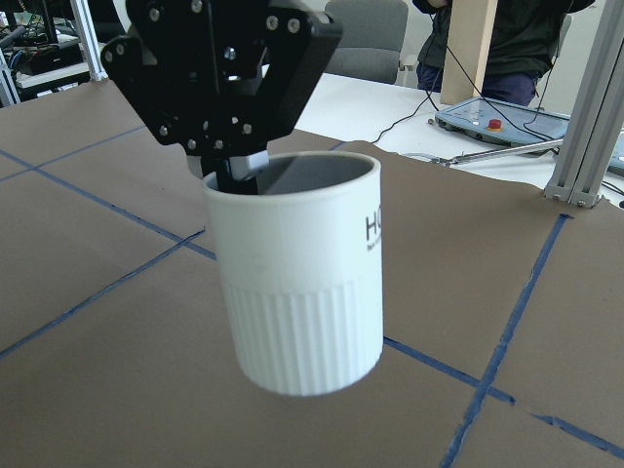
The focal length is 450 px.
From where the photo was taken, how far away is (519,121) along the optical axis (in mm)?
1110

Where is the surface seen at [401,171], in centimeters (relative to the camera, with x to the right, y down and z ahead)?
(14.7, -10.2, 75.3)

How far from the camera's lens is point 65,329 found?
0.47 m

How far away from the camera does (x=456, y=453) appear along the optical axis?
13.88 inches

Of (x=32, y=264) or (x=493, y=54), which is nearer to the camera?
(x=32, y=264)

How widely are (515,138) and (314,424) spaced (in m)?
0.87

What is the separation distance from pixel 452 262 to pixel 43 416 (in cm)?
45.1

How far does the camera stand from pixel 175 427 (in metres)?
0.38

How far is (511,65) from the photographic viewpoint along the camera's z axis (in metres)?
1.40

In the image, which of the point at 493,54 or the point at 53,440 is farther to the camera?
the point at 493,54

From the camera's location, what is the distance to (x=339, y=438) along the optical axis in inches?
14.38

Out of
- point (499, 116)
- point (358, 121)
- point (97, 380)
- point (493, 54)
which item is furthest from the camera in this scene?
point (493, 54)

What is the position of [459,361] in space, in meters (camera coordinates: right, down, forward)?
(0.138, 0.122, 0.426)

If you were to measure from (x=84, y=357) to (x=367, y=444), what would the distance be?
283 mm

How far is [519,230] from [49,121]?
97.7 cm

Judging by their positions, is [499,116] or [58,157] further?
[499,116]

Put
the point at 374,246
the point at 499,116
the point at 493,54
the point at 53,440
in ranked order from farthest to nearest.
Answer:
the point at 493,54, the point at 499,116, the point at 53,440, the point at 374,246

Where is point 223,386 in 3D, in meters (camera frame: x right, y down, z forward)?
(-0.081, 0.140, 0.409)

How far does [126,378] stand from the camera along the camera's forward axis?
418mm

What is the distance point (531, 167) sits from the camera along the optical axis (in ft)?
3.14

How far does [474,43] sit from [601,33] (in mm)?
736

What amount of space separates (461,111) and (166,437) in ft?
3.51

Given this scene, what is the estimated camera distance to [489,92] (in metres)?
1.42
